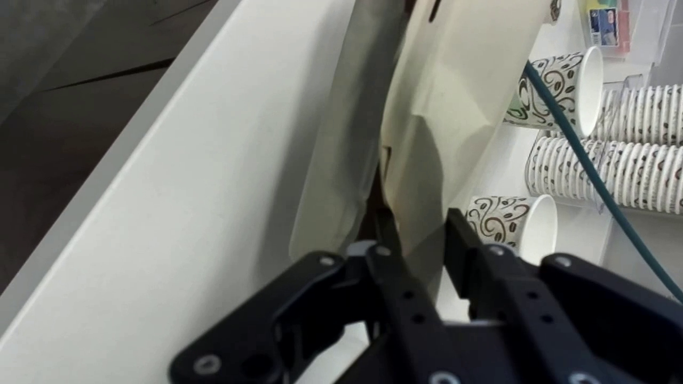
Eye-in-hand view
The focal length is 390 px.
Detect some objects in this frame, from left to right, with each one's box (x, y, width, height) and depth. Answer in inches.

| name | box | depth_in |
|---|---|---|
| patterned paper cup | [466, 195, 92, 70] | 12.3 |
| patterned paper cup | [504, 46, 99, 92] | 14.2 |
| clear plastic container | [578, 0, 99, 65] | 29.2 |

